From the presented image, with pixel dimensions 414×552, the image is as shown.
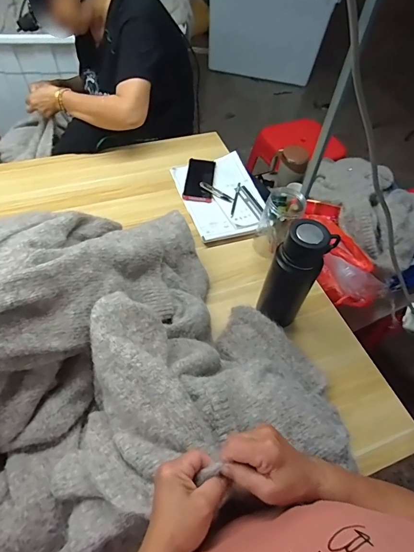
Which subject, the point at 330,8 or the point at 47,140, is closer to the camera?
the point at 47,140

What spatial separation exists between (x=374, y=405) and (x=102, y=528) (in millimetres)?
516

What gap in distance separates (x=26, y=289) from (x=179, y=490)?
33.1cm

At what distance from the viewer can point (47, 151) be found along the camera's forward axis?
3.364 ft

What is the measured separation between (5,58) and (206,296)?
129.5 cm

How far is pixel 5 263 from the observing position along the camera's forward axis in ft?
1.70

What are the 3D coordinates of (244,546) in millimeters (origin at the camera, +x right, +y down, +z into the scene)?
(33, 238, 311)

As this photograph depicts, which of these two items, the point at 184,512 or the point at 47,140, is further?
the point at 47,140

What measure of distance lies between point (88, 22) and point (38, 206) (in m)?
0.52

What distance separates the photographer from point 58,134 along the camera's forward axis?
1.06 metres

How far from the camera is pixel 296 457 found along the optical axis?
0.36 m

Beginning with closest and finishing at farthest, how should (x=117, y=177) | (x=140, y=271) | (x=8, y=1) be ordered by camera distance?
(x=140, y=271), (x=117, y=177), (x=8, y=1)

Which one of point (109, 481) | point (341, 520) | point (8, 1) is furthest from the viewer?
point (8, 1)

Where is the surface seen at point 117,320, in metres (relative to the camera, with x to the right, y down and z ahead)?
(-0.131, 0.065, 0.518)

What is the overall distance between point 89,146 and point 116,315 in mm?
677

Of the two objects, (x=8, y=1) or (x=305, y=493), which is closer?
(x=305, y=493)

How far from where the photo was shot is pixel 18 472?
485mm

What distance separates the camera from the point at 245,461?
355 millimetres

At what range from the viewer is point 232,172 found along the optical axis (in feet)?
3.29

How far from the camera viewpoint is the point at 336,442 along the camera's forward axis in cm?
47.4

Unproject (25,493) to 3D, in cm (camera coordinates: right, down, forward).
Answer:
(-24.5, 29.3, 47.1)

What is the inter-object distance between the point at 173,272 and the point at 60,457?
37.2cm

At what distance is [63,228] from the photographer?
655 mm
